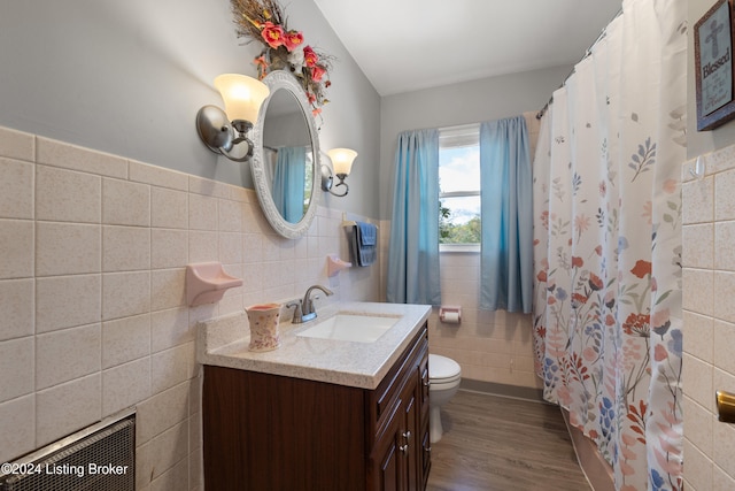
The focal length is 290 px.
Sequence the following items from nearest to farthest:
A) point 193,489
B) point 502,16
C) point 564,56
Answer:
point 193,489 → point 502,16 → point 564,56

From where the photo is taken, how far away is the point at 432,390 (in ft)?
5.63

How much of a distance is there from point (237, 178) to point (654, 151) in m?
1.45

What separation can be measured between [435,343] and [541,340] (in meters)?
0.80

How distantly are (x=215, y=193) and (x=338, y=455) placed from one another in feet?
2.94

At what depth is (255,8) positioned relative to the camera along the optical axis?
45.4 inches

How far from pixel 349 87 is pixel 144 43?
4.82 ft

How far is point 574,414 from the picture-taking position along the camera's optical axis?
1.51m

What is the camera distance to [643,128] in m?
0.99

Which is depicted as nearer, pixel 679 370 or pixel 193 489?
pixel 679 370

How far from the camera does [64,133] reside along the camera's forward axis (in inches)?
25.4

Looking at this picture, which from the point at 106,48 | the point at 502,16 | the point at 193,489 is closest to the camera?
the point at 106,48

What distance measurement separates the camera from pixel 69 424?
0.64 metres

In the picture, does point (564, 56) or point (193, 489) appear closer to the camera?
point (193, 489)

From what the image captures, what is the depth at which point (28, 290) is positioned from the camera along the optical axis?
0.58m

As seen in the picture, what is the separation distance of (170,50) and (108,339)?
0.83 m

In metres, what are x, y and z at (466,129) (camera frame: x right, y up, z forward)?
(0.83, 0.97, 2.44)

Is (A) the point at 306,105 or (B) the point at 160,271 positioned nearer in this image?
(B) the point at 160,271

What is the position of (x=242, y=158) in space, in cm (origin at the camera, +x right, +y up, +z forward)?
(-45, 32, 106)

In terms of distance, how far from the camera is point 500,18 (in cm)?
178

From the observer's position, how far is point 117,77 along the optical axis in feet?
2.46

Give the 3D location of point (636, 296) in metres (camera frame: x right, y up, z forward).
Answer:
(0.92, -0.17, 1.00)

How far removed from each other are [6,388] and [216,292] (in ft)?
1.52
